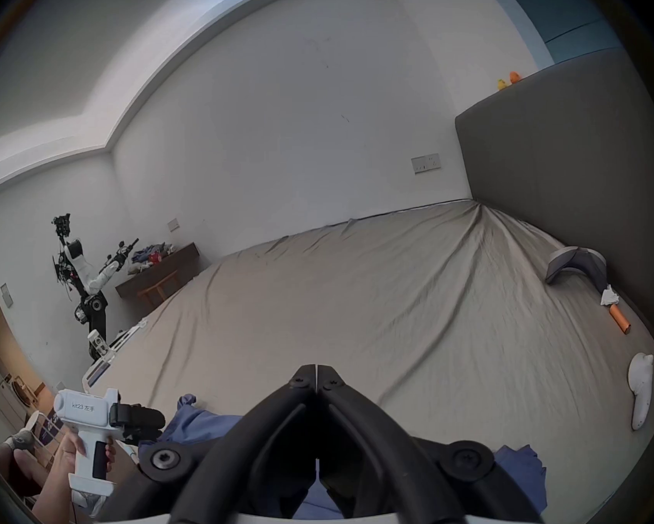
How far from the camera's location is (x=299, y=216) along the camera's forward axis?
150.1cm

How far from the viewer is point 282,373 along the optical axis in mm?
392

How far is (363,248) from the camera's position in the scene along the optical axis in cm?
89.4

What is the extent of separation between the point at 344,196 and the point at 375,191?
0.199m

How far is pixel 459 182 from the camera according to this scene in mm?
1156

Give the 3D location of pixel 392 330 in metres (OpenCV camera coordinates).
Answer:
(0.133, 0.136, 0.411)

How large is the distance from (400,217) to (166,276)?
180.1 centimetres

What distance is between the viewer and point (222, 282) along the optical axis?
42.65 inches

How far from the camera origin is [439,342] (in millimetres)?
339

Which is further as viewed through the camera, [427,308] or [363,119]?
[363,119]

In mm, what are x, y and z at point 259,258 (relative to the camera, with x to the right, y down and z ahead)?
(-405, -23, 1276)

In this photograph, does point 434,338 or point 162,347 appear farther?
point 162,347

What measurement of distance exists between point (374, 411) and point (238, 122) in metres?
1.736

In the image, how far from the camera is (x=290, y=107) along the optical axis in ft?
3.904

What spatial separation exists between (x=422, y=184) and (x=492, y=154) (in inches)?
21.44

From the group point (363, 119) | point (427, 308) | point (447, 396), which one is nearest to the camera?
point (447, 396)

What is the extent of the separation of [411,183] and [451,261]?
0.845 meters

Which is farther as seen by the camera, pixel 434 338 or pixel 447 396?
pixel 434 338

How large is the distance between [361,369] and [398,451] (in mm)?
337

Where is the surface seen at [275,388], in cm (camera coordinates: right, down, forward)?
(-9.6, 23.7, 35.8)

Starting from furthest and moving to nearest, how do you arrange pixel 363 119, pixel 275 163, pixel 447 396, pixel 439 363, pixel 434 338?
pixel 275 163
pixel 363 119
pixel 434 338
pixel 439 363
pixel 447 396

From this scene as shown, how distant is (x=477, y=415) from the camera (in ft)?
0.638

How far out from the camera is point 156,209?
1.740 metres
